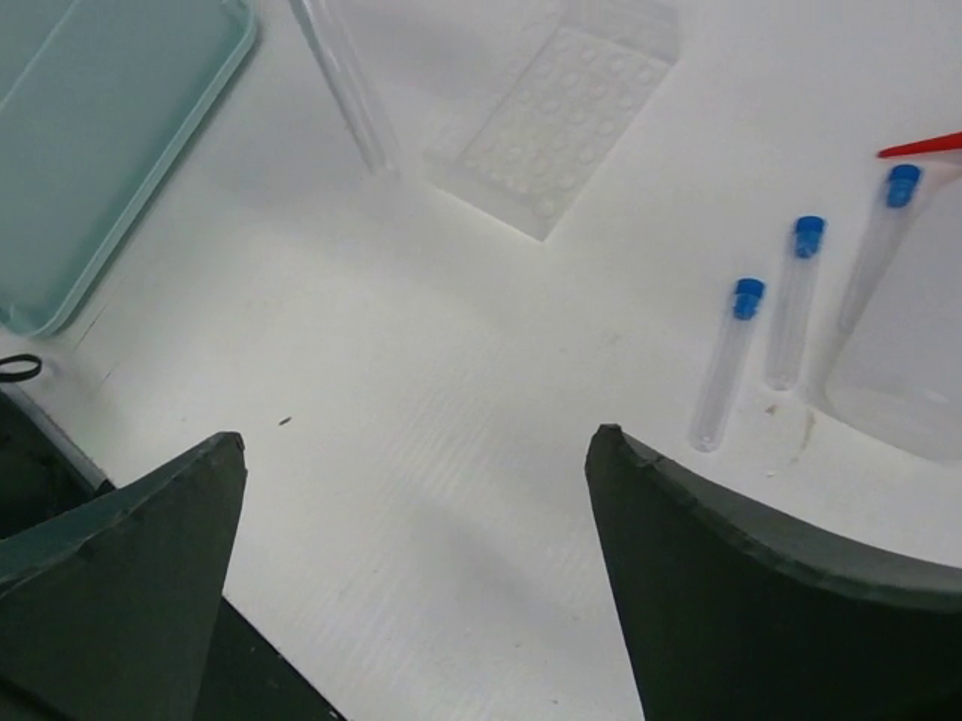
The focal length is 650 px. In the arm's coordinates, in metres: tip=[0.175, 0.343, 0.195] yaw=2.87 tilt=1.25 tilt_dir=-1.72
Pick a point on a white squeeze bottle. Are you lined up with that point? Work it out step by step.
White squeeze bottle: at (949, 344)
Spot straight below the gripper: (551, 524)
Gap right in the picture: about 0.158 m
Gap up in the picture: about 0.053 m
Picture right, in the arm's axes = (cos(yaw), sin(yaw)) = (cos(2.87), sin(2.87)) = (-0.963, 0.268)
Picture up, in the arm's axes = (-sin(yaw), cos(yaw)) = (-0.268, -0.963)
Move = gap right * picture right + gap up * picture up = 0.158 * (-0.963, 0.268) + 0.053 * (-0.268, -0.963) = (-0.166, -0.009) m
Goal = tip + move = (0.175, 0.343) + (-0.166, -0.009) = (0.009, 0.334) m
Length of the move = sqrt((-0.166)^2 + (-0.009)^2) = 0.166 m
Lined up (within 0.02 m)? 0.166 >= 0.02, so no
